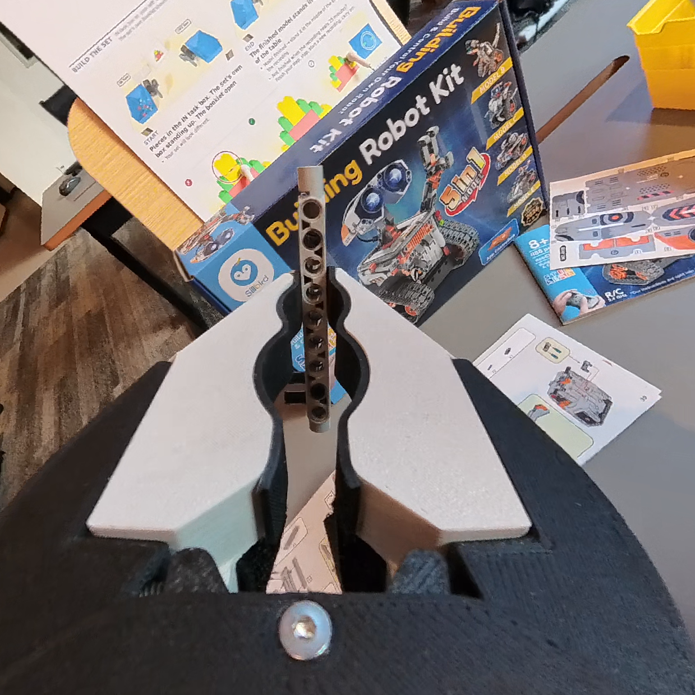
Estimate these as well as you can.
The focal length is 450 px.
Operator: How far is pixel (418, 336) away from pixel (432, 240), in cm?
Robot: About 34.4 cm.
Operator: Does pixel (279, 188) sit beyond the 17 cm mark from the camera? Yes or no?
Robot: Yes.
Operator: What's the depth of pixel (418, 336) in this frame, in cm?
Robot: About 10.4 cm.
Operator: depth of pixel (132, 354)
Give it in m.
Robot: About 2.239 m.
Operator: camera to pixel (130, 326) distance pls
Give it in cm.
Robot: About 243.1 cm.
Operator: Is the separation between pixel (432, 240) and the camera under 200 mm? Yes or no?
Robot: No.
